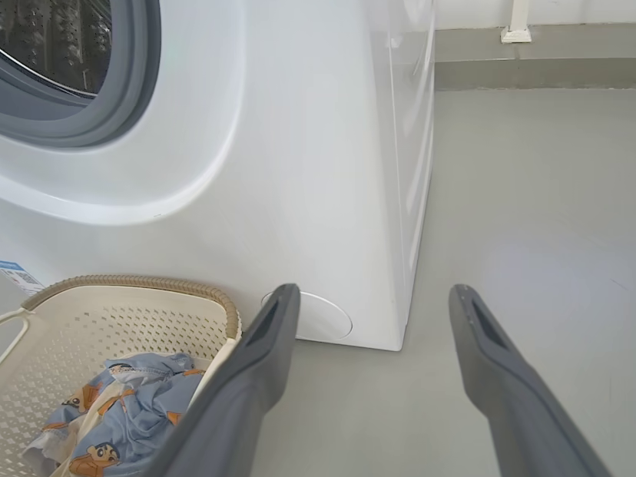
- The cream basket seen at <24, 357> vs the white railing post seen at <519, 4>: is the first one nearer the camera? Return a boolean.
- True
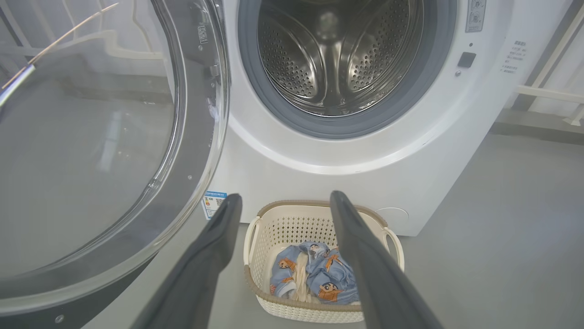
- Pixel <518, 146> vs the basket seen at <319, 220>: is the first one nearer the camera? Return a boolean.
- False
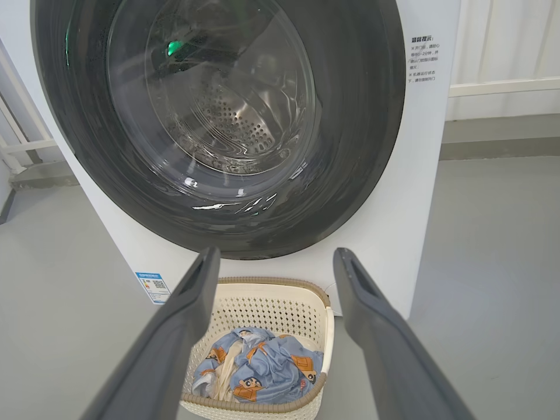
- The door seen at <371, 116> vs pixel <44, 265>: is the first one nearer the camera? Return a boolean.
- True
